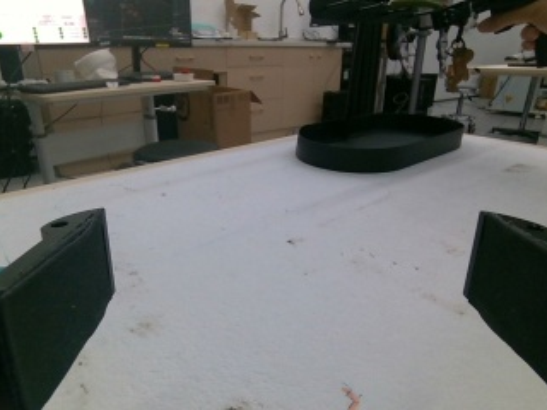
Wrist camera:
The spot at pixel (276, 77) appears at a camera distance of 305.5cm.
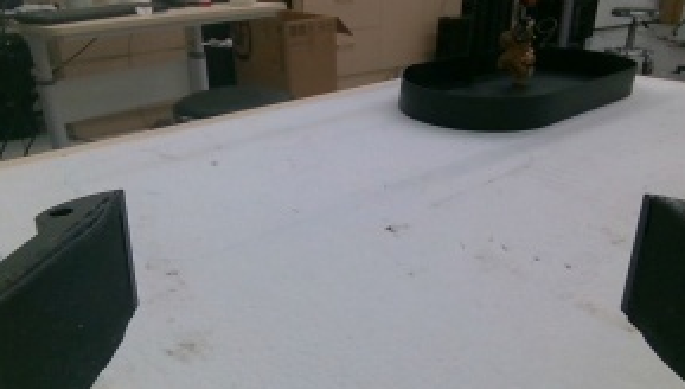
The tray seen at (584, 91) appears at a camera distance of 47.6cm.
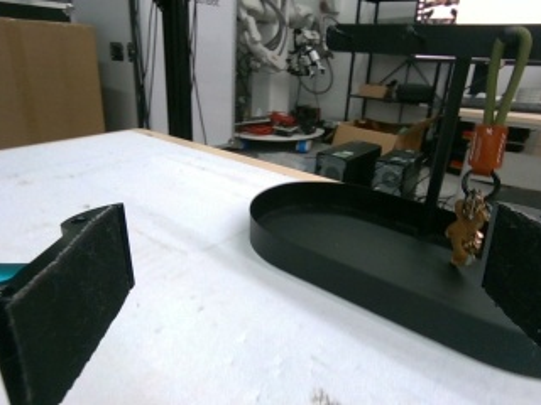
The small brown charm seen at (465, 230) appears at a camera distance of 30.5cm.
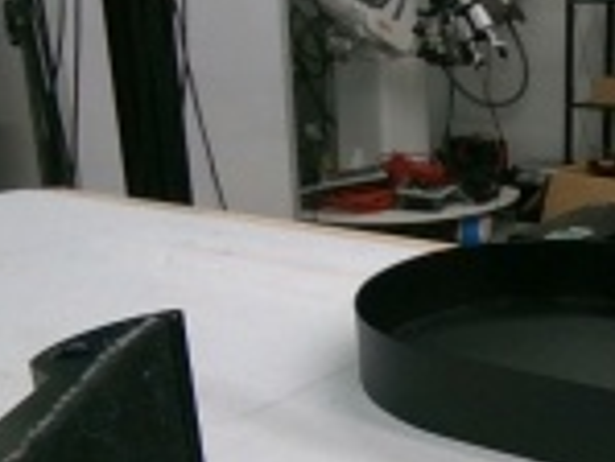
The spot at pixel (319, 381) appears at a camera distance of 34.4cm.
